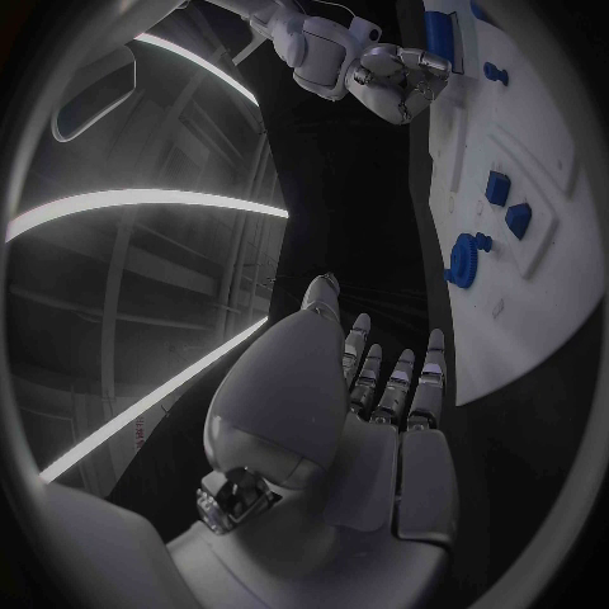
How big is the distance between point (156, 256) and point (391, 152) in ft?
8.993

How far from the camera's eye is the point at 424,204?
37.2 cm

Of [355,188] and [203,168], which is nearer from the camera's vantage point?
[355,188]

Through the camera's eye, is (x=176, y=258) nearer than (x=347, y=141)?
No

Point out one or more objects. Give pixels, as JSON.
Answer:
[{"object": "board", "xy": [533, 292]}]

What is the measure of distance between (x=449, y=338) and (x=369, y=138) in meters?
1.320

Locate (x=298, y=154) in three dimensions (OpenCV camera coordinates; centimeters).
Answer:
(-7.7, -110.8, 133.5)

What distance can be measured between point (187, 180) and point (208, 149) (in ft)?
2.029

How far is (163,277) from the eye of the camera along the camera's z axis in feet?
5.962

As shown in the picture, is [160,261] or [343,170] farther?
[160,261]

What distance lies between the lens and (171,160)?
164.6cm

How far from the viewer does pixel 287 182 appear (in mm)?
1574

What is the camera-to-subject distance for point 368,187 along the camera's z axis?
48.27 inches

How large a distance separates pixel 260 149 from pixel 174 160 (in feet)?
5.991

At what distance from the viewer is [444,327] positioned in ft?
0.816

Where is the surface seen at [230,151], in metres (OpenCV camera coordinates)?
(-1.413, -2.251, 2.463)

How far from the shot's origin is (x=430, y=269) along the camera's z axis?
1.121 ft

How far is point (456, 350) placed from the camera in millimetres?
191
